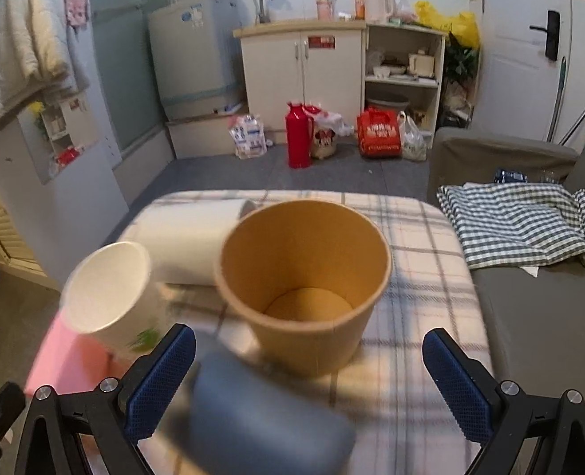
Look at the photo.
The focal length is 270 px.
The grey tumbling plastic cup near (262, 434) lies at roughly 89 mm from the camera.
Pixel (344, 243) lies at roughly 173 mm from the camera.
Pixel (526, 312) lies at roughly 368 mm from the camera.
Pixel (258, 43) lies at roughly 1304 mm from the camera.
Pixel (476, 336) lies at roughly 169 mm from the camera.
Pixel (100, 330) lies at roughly 118 mm from the camera.
